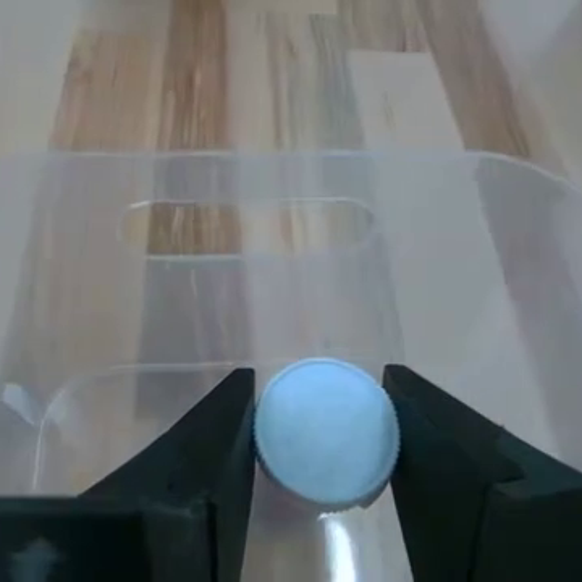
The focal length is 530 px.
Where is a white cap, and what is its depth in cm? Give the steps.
Location: (324, 414)
Edge pixels: (261, 401), (394, 463)
Span in pixels = sqrt((394 - 261)^2 + (463 - 401)^2) = 147 px
Actual span: about 2.5 cm
Distance from the camera = focal length * actual span / span in pixels = 530 * 2.5 / 147 = 9.0 cm
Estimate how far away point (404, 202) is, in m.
0.212
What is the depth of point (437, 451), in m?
0.073
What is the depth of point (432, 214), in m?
0.210
